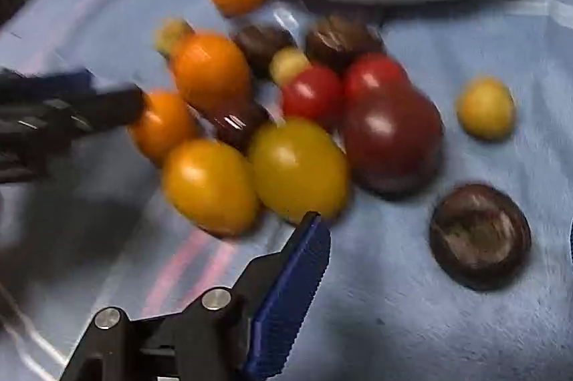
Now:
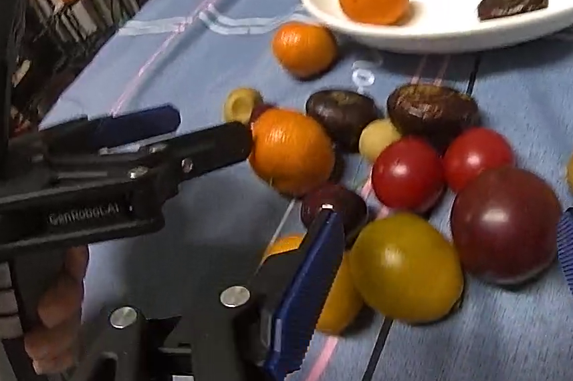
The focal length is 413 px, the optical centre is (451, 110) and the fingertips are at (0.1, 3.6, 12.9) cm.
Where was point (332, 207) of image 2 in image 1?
[239, 117]
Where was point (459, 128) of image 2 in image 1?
[363, 58]
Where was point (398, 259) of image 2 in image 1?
[290, 157]
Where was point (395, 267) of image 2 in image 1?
[285, 163]
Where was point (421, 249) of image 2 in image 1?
[312, 150]
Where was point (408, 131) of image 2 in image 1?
[318, 60]
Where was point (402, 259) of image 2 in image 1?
[293, 157]
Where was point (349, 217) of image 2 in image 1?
[252, 124]
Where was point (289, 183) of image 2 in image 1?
[204, 96]
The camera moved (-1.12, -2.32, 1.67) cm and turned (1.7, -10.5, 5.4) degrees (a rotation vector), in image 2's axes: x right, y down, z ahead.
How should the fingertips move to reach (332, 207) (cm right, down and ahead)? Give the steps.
Same point in image 1: (239, 117)
Lens distortion: large, but it mostly cancels out here
Corrected for the turn = (239, 117) rotated by (-1.7, 10.5, -5.4) degrees = (329, 143)
Disparity in y = 143 - 207 = -64 px
Pixels from centre = 143 - 110 = 33 px
Depth = (focal length * move down - pixels from centre * move ahead) / disparity = (413 * (-2.32) - 33 * 1.67) / (-64) = (-958.16 - 55.11) / (-64) = -1013.27 / (-64) = 15.8 cm
Right of the camera: about -4.8 cm
Down from the camera: about 3.9 cm
Offset = (right, down, depth) - fingertips = (-4.8, 3.9, 15.8) - (0.1, 3.6, 12.9) = (-4.9, 0.3, 2.9) cm
Would closing now pinch that exact spot? no
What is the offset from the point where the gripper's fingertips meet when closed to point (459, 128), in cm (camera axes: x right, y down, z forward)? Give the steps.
Same point in image 1: (363, 58)
Lens distortion: small
Corrected for the turn = (363, 58) rotated by (-1.7, 10.5, -5.4) degrees = (436, 76)
Disparity in y = 76 - 128 = -52 px
Pixels from centre = 76 - 110 = -34 px
Depth = (focal length * move down - pixels from centre * move ahead) / disparity = (413 * (-2.32) - (-34) * 1.67) / (-52) = (-958.16 - (-56.78)) / (-52) = -901.38 / (-52) = 17.3 cm
Right of the camera = (x - centre x) * depth / focal length = (459 - 451) * 17.3 / 413 = 0.3 cm
Down from the camera = (y - centre y) * depth / focal length = (128 - 110) * 17.3 / 413 = 0.8 cm
Offset = (right, down, depth) - fingertips = (0.3, 0.8, 17.3) - (0.1, 3.6, 12.9) = (0.2, -2.8, 4.4) cm
Would closing now pinch that exact spot? no
